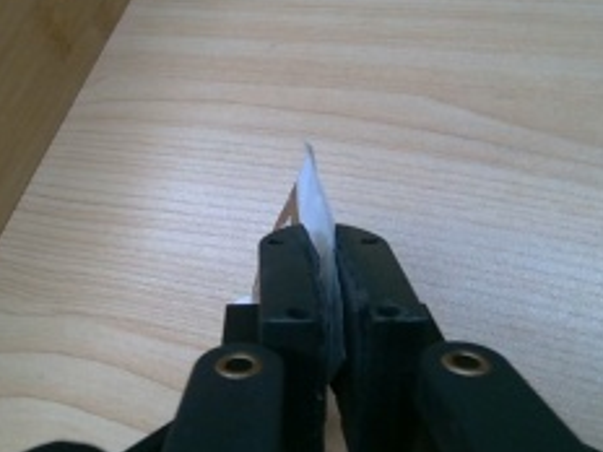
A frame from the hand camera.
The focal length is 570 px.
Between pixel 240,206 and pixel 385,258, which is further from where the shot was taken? Pixel 240,206.
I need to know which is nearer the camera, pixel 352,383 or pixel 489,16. Pixel 352,383.
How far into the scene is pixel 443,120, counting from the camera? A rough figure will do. Around 0.18 m.
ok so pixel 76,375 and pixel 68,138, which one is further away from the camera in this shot Pixel 68,138.
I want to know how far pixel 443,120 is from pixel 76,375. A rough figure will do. Around 0.13 m.
